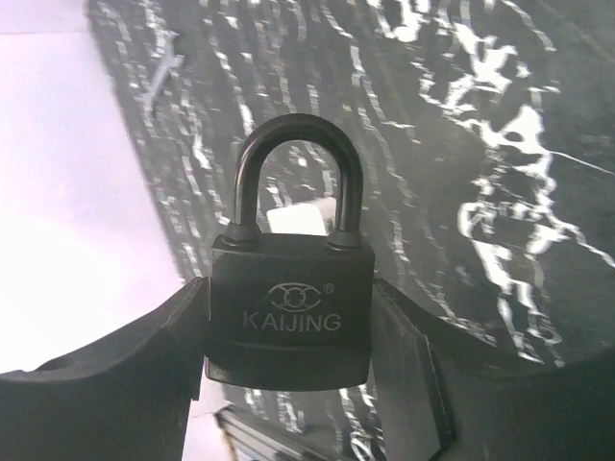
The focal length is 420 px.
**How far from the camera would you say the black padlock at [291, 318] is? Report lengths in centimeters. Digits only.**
13.2

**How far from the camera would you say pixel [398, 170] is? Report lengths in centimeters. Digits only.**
25.7

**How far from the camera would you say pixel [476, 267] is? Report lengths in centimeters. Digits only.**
23.3

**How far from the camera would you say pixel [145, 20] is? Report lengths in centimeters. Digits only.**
50.2

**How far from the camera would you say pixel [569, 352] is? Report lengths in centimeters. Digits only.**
20.5

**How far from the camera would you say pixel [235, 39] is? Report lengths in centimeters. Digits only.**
35.8

